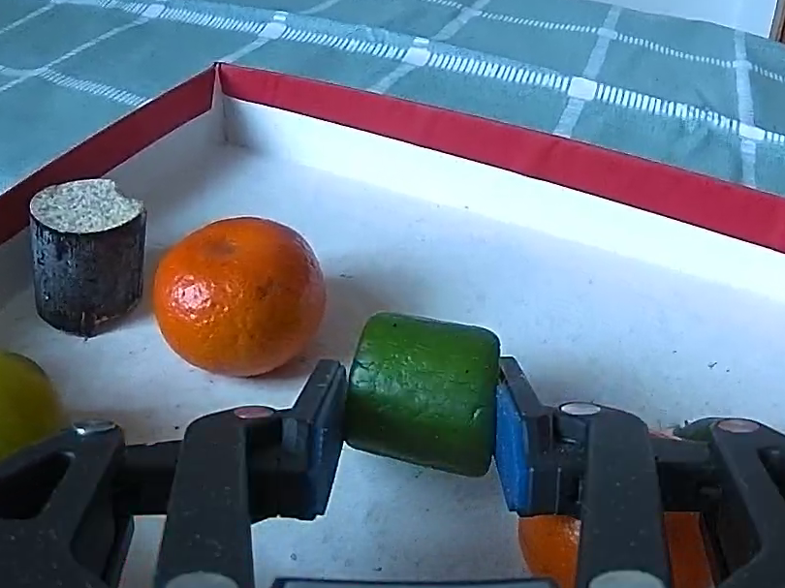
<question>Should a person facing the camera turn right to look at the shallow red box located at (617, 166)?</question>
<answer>no</answer>
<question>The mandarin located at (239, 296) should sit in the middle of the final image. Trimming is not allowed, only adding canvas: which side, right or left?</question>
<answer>left</answer>
